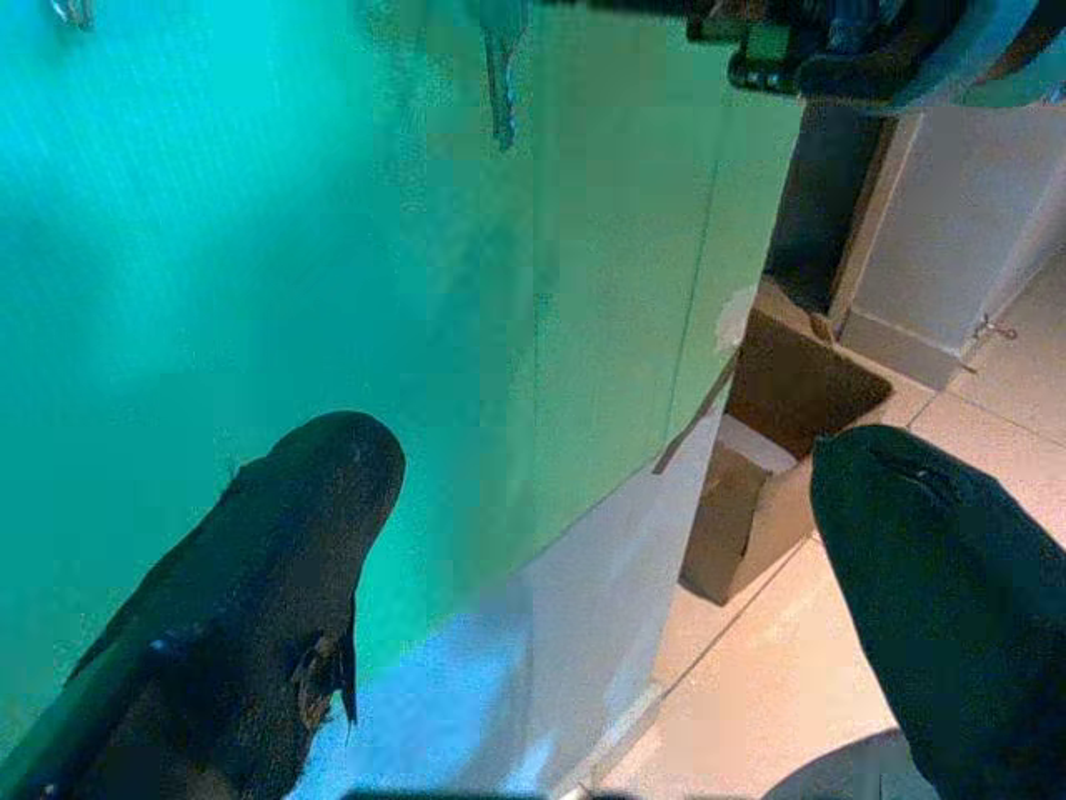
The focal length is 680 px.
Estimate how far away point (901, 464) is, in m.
0.083
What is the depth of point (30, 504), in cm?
16.3
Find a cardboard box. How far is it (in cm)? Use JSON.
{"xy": [753, 512], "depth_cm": 84.0}
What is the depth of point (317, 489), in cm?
7.7
